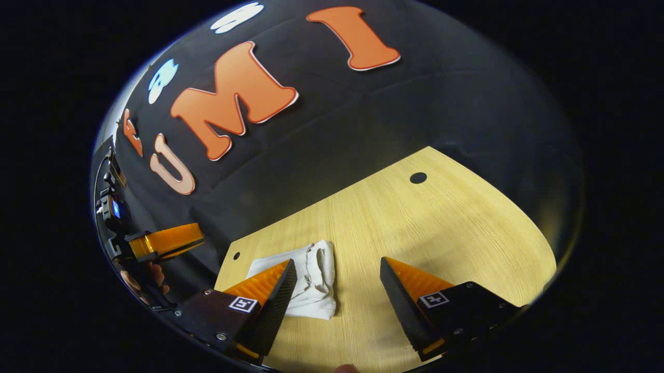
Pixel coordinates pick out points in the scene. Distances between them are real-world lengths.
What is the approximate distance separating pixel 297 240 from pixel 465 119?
780 millimetres

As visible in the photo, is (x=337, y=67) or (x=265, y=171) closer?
(x=337, y=67)

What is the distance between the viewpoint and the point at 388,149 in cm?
51.1

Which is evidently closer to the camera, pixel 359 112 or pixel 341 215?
pixel 359 112

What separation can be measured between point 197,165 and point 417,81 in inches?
31.62

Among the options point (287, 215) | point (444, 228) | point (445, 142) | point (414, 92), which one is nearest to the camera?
point (444, 228)

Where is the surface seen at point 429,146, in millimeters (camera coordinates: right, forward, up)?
(349, 509, 182)

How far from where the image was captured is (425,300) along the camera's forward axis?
6.5 cm

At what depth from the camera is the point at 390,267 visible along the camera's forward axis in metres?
0.122

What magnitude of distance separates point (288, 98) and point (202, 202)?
2.159ft

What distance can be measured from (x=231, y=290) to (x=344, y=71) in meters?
0.504

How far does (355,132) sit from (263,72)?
1.077 ft

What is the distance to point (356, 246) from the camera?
389 mm

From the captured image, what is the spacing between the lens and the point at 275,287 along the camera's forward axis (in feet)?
0.313

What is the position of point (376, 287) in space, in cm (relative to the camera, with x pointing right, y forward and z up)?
(8.5, 27.0, -21.9)

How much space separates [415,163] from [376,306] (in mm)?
489

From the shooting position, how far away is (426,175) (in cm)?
44.0

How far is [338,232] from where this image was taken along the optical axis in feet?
1.523

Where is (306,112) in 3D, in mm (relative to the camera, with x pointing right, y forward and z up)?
(-71, 391, 236)

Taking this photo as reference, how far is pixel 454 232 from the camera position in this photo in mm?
264

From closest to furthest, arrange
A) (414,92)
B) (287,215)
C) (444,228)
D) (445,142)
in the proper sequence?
1. (444,228)
2. (414,92)
3. (445,142)
4. (287,215)

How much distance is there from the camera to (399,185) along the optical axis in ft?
1.581

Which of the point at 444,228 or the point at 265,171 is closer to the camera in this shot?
the point at 444,228
